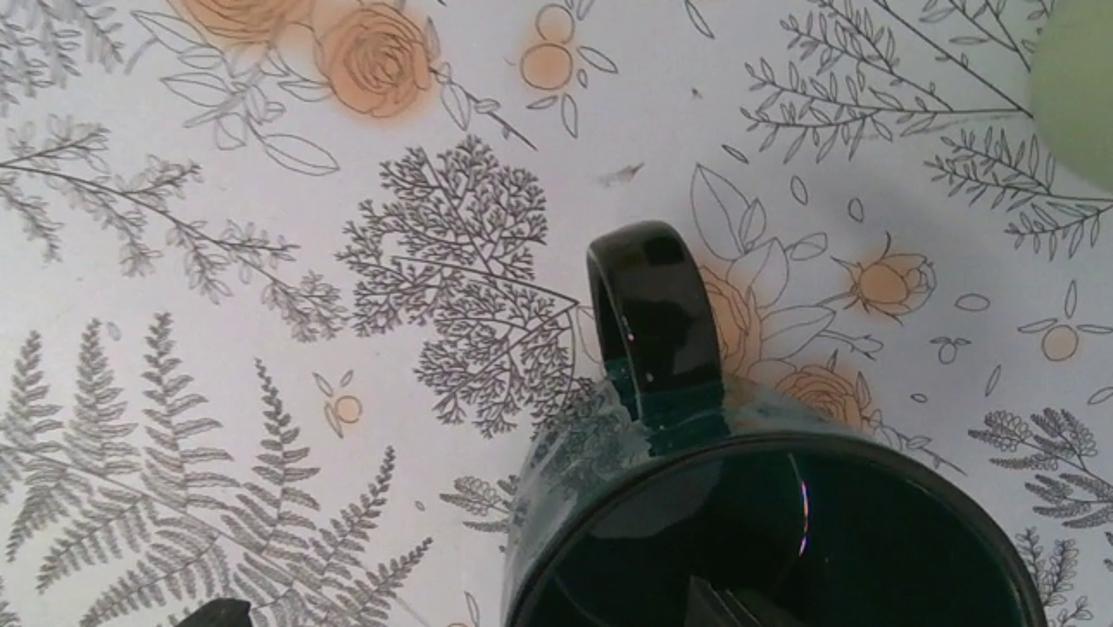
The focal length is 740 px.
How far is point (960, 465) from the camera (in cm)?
19.8
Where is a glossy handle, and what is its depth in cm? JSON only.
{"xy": [649, 296], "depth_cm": 12.7}
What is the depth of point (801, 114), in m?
0.184
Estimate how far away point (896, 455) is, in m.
0.111
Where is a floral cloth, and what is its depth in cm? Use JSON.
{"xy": [176, 201], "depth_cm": 19.4}
